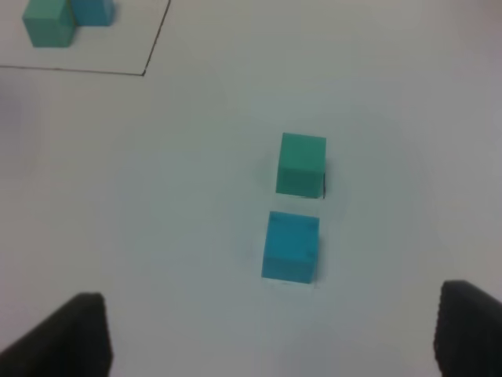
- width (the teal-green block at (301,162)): 3.9cm
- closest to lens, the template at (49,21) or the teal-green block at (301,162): The teal-green block
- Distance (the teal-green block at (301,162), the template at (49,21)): 31.3cm
